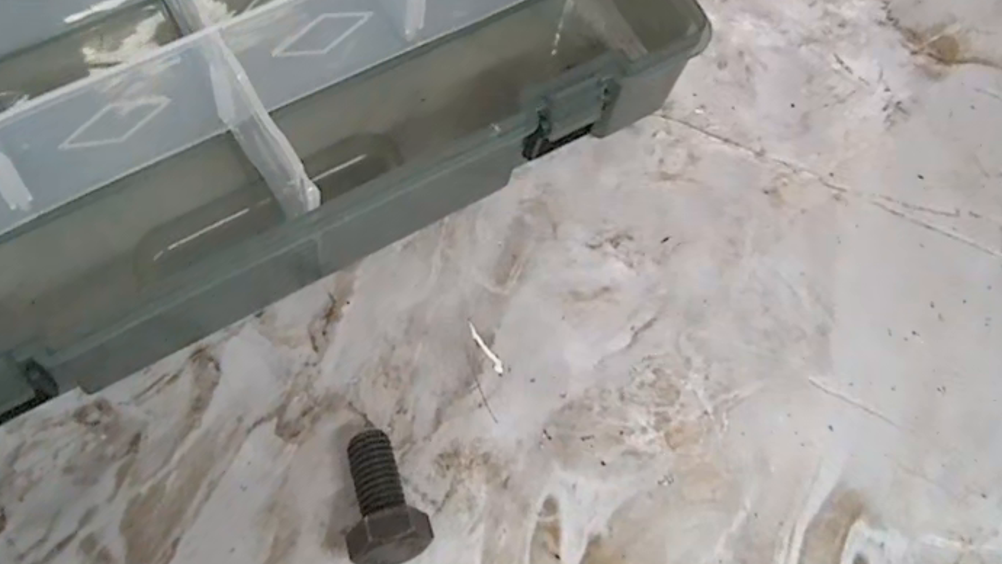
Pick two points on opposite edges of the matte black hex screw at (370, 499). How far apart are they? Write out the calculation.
Actual size: about 3.4 cm
Opposite edges: (346, 450), (401, 563)
Apparent size = sqrt((401 - 346)^2 + (563 - 450)^2) = 126 px
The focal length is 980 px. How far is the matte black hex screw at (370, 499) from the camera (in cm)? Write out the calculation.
Distance = focal length * actual size / apparent size = 980 * 3.4 / 126 = 26.4 cm
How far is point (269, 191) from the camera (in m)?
0.33
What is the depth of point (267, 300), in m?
0.32
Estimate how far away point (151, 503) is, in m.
0.29
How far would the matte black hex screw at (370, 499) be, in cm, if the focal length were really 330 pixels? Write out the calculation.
Distance = focal length * actual size / apparent size = 330 * 3.4 / 126 = 8.9 cm
